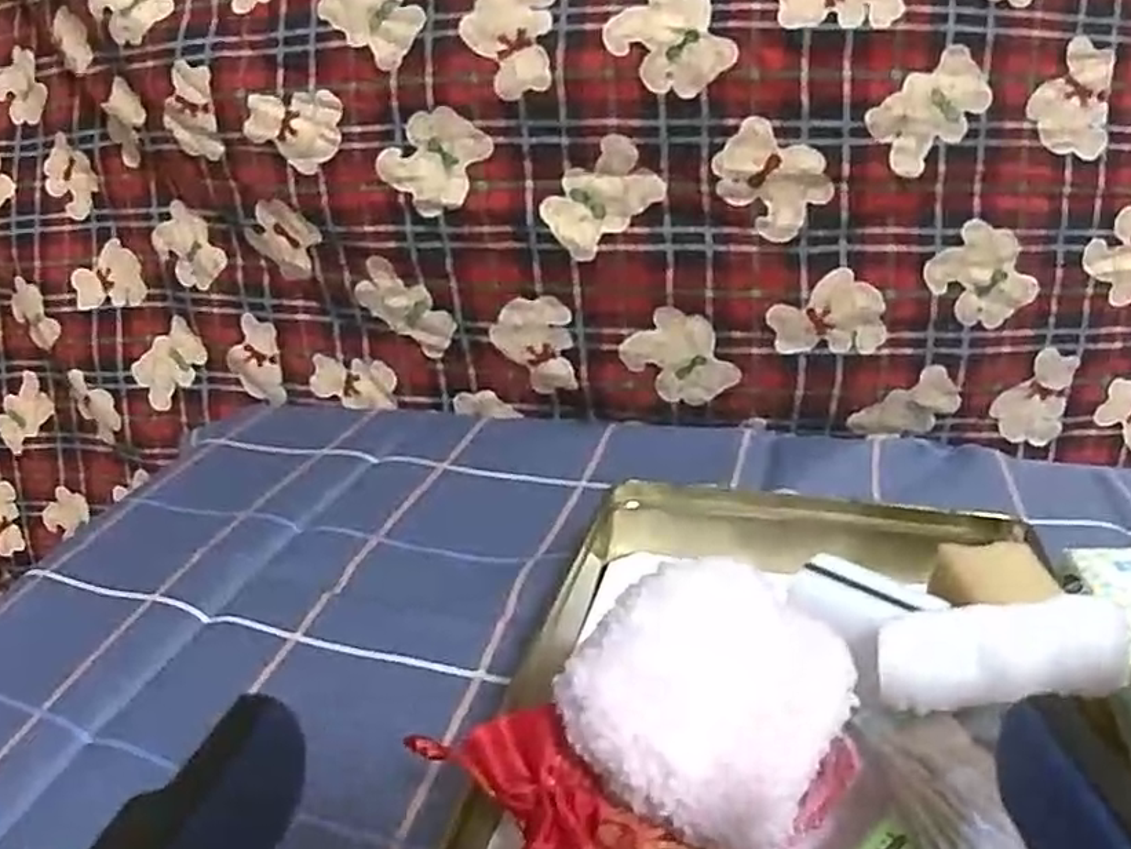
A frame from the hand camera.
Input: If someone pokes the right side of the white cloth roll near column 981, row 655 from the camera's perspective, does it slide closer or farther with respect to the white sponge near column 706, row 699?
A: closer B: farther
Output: A
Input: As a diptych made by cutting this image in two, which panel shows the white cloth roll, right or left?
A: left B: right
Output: B
